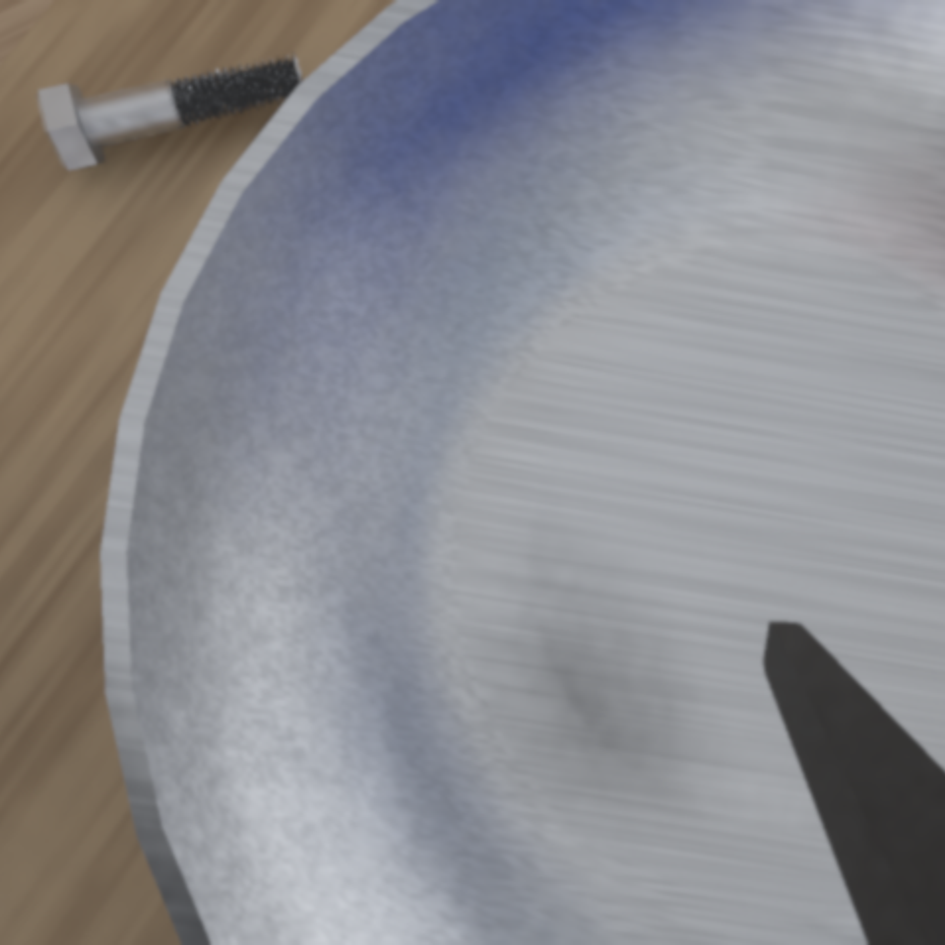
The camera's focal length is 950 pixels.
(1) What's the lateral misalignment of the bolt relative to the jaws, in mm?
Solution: Left 41 millimetres.
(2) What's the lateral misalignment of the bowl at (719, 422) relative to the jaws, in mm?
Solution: Right 51 millimetres.
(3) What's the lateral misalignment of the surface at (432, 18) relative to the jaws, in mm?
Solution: Right 6 millimetres.
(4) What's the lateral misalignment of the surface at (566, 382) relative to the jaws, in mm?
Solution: Right 26 millimetres.
